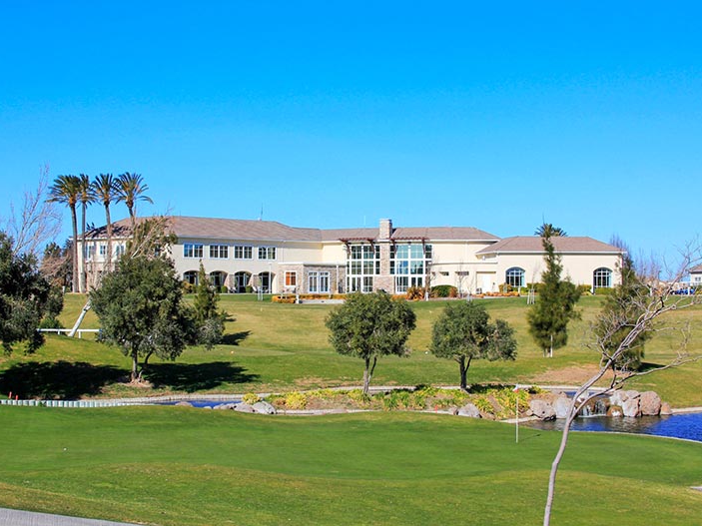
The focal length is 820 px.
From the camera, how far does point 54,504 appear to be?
12.6m

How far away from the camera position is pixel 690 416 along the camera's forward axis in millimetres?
34692

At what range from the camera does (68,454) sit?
19763mm

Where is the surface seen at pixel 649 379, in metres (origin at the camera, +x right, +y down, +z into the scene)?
(14.88, 5.82, 40.72)

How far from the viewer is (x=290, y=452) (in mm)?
21003

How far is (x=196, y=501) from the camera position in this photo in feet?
48.6

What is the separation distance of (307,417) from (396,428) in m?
3.89

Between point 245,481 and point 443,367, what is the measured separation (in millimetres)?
28495

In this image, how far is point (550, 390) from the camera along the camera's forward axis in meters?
38.1

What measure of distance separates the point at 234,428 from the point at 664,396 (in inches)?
891

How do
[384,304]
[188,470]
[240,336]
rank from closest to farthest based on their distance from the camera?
1. [188,470]
2. [384,304]
3. [240,336]

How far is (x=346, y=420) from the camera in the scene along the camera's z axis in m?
27.3

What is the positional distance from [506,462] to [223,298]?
5680cm

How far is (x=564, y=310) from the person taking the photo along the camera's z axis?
4879 cm

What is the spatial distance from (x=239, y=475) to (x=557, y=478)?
7.11 metres

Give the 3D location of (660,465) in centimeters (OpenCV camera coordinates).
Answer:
(805, 527, 2125)

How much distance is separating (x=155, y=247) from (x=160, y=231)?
4.46 feet

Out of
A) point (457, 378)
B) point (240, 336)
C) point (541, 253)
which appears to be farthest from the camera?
point (541, 253)

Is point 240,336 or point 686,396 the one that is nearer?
point 686,396

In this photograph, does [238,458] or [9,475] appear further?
[238,458]

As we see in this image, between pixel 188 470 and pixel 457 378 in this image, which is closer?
pixel 188 470

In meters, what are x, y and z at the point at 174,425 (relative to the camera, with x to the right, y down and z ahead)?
(-5.29, 4.88, 24.51)

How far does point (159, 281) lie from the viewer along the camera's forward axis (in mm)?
37766
